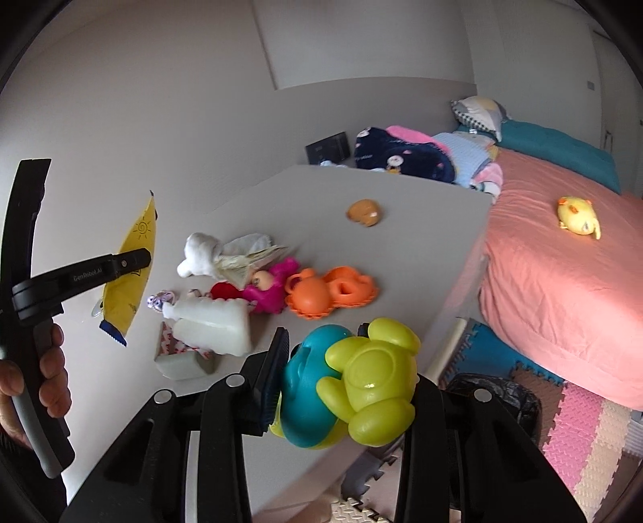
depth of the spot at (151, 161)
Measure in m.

It's about 0.37 m away.

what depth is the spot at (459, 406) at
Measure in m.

Close to 0.07 m.

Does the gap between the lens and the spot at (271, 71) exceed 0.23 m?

Yes.

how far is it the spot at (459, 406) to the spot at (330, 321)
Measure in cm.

Roughly 16 cm.

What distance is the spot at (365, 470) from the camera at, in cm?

Its depth is about 63 cm.

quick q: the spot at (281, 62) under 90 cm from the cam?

Yes.

